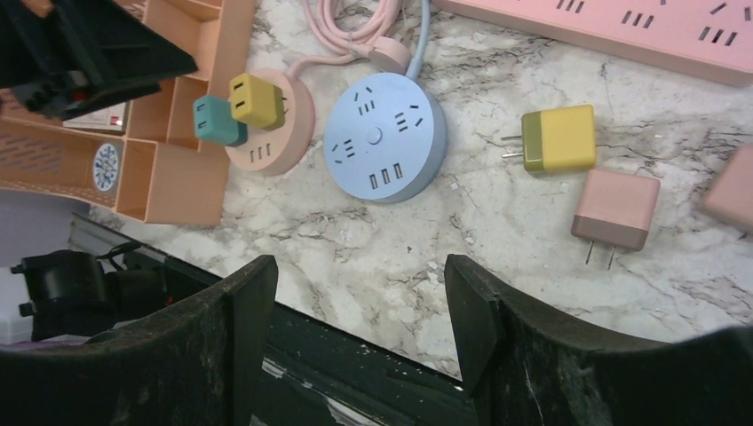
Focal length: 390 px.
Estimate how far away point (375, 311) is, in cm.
34.8
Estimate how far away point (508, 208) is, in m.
0.29
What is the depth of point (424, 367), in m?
0.32
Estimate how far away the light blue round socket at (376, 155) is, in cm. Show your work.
Actual size ~ 10.5 cm
Edge pixels: (356, 197), (414, 82)
Apparent size = sqrt((414 - 356)**2 + (197 - 82)**2) = 129 px
Depth = focal length * actual size / apparent size = 390 * 10.5 / 129 = 31.7 cm
